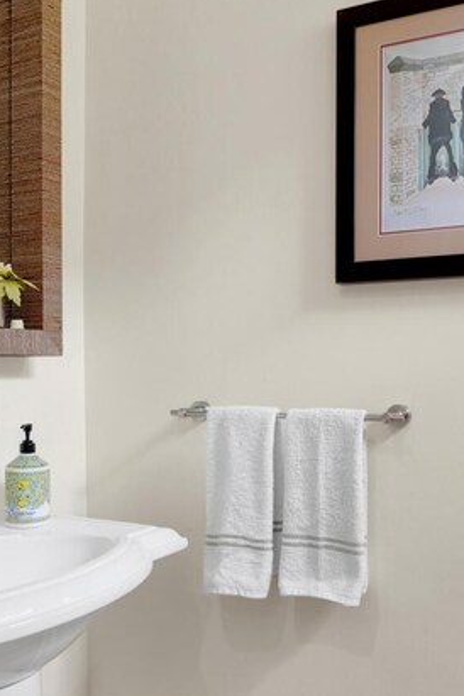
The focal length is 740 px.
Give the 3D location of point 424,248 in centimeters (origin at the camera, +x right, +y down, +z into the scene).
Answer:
(35, -18, 132)

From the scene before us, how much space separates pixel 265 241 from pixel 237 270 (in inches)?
3.3

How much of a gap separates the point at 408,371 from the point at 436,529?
11.7 inches

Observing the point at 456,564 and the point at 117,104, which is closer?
the point at 456,564

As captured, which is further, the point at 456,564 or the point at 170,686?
the point at 170,686

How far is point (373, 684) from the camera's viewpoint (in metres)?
1.38

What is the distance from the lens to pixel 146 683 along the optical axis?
5.50 ft

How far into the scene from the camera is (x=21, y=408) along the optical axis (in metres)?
1.62

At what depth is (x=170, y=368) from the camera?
1.64 m

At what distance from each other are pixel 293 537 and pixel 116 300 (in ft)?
2.23

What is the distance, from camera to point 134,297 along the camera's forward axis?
5.55 ft

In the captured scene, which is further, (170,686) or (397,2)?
(170,686)

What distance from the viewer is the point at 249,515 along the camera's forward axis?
1434 mm

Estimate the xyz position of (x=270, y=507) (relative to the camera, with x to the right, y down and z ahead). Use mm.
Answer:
(78, 308, 1415)

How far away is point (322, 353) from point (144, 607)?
72 cm

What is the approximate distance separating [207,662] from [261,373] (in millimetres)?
638

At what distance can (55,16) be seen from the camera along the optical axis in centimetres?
162

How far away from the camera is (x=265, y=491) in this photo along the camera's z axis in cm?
142

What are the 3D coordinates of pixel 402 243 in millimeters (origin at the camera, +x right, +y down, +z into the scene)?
(319, -194, 1343)

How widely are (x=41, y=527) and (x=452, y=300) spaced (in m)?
0.86

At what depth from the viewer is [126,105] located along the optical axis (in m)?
1.72
